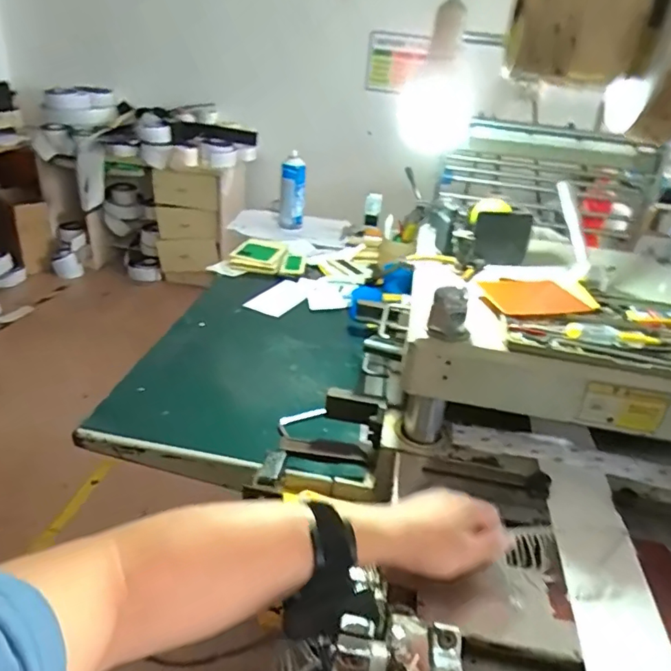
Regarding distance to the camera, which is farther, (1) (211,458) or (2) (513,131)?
(2) (513,131)

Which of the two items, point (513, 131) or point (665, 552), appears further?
point (513, 131)

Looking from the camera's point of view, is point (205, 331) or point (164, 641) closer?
point (164, 641)

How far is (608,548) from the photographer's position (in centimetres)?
51.5

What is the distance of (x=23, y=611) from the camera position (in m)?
0.26

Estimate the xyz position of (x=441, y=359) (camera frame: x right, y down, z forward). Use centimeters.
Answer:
(11.4, 2.6, 56.9)

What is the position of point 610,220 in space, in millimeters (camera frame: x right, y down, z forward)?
(599, -251, 1154)

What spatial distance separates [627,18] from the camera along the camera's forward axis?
0.35 meters

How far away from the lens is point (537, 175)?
3.759ft

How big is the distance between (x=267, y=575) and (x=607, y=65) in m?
0.43

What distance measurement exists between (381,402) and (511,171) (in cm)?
69.5

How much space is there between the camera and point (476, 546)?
455mm

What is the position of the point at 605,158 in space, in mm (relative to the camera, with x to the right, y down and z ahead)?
(566, -371, 1108)

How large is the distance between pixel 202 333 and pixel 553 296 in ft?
2.02

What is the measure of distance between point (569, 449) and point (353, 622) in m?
0.40

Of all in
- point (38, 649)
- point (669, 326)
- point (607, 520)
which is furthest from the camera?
point (669, 326)

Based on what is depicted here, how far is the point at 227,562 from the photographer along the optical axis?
380mm

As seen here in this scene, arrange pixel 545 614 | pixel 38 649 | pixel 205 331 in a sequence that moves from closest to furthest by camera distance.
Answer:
1. pixel 38 649
2. pixel 545 614
3. pixel 205 331

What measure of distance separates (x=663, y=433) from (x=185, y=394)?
0.64m

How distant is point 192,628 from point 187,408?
1.490 ft

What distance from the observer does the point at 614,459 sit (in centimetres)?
64.1

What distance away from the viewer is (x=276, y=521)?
1.325 feet

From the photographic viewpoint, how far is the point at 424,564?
44.0 centimetres
